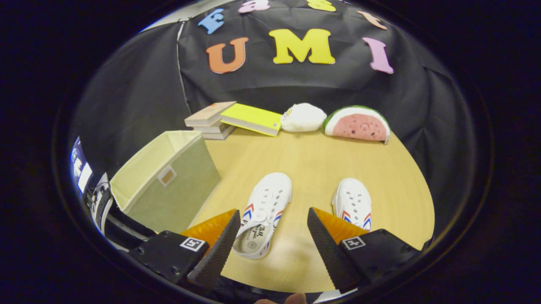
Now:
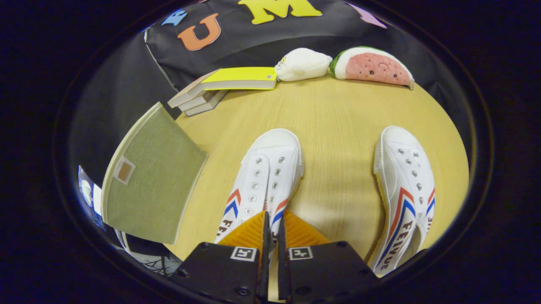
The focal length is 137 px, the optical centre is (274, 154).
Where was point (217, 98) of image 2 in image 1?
[228, 131]
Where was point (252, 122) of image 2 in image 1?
[258, 161]
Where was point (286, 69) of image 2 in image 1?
[289, 121]
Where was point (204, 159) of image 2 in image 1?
[219, 181]
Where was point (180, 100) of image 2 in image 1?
[197, 123]
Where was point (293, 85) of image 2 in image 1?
[292, 136]
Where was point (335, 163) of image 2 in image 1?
[309, 197]
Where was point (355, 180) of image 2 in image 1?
[320, 207]
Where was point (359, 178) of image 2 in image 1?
[323, 206]
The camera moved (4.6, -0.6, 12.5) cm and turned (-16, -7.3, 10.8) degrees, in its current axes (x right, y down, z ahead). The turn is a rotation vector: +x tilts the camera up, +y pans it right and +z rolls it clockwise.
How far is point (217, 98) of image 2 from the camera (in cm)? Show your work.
Match in image 1: (228, 131)
Lens distortion: too large to triangulate
Estimated depth ≈ 43.5 cm
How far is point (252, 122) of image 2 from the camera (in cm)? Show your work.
Match in image 1: (258, 161)
Lens distortion: too large to triangulate
Estimated depth ≈ 30.2 cm
